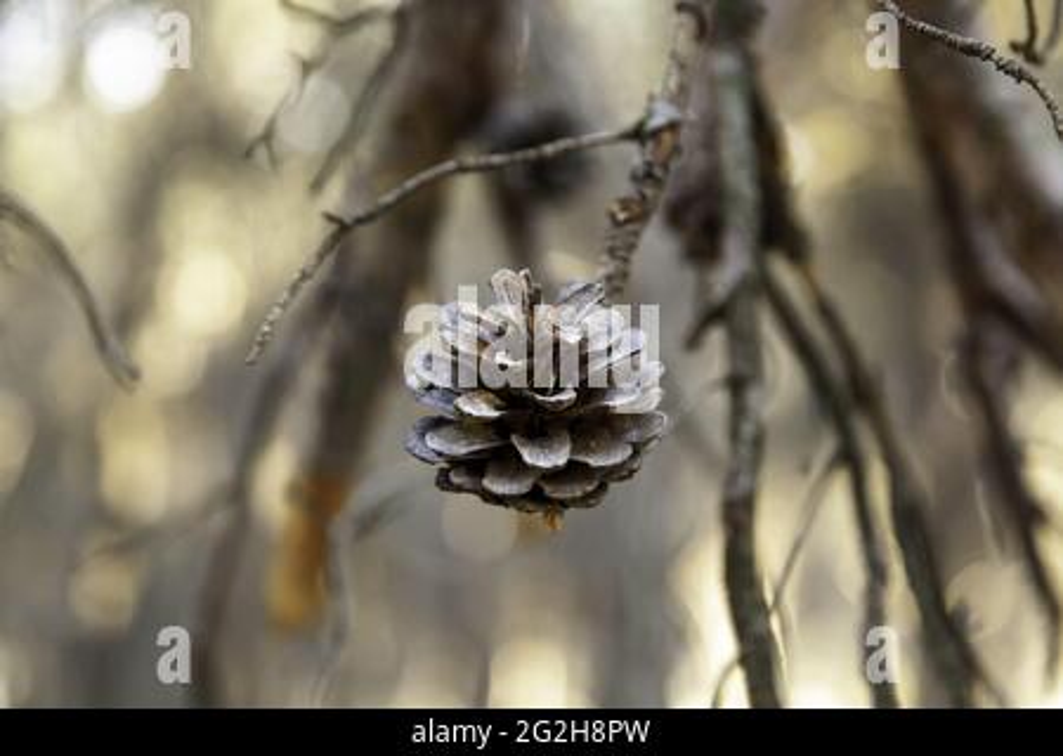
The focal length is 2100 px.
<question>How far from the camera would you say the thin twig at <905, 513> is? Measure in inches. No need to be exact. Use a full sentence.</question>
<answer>From the viewpoint of this photo, the thin twig at <905, 513> is 21 in away.</answer>
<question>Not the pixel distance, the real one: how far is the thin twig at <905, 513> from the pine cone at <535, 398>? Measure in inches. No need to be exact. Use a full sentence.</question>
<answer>distance from the thin twig at <905, 513> to the pine cone at <535, 398> is roughly 7 in</answer>
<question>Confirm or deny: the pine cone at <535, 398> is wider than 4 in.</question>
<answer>No</answer>
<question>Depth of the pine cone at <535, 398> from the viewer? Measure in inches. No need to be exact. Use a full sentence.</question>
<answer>Seen from the camera, the pine cone at <535, 398> lies at a depth of 15 in.</answer>
